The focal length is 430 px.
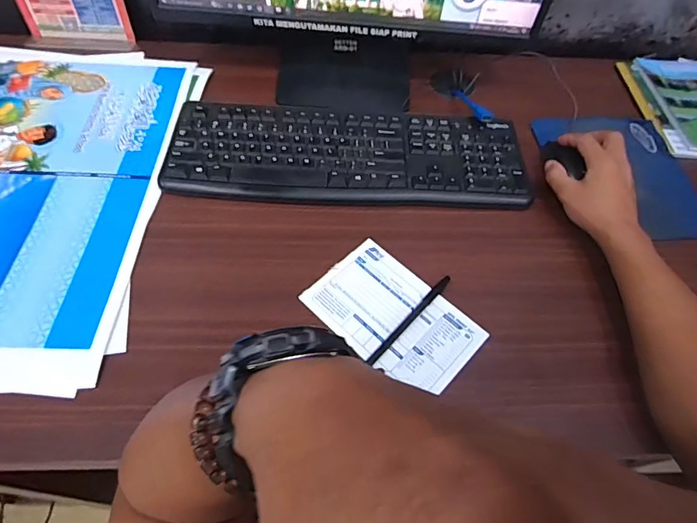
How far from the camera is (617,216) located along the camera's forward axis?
1.507ft

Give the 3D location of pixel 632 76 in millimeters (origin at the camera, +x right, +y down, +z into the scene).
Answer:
(450, -293, 683)

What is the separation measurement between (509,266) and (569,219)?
0.10 m

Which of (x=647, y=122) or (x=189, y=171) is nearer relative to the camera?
(x=189, y=171)

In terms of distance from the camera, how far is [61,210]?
1.582ft

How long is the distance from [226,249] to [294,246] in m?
0.08

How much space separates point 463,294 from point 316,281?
15.7 centimetres

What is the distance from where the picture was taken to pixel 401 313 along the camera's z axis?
0.44m

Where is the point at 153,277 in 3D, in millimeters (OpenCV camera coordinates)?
(-203, 17, 448)

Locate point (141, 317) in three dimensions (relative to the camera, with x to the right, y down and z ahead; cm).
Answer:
(-20.3, 5.5, 42.3)

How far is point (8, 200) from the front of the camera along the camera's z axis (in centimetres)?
48.5

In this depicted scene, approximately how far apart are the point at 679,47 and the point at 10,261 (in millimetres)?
1035

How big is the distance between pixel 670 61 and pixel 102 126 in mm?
872

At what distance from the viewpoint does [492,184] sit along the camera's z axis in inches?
20.47

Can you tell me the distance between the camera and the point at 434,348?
1.381 ft

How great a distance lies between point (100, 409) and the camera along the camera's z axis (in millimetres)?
374

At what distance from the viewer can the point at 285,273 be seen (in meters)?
0.47

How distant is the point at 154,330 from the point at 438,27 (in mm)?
504

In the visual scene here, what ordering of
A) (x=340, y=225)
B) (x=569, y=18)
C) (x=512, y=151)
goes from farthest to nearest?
(x=569, y=18) > (x=512, y=151) > (x=340, y=225)

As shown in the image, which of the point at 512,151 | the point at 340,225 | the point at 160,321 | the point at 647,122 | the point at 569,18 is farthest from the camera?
the point at 569,18

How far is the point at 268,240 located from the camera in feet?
1.59

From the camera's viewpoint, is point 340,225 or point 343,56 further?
point 343,56

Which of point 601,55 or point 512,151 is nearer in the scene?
point 512,151
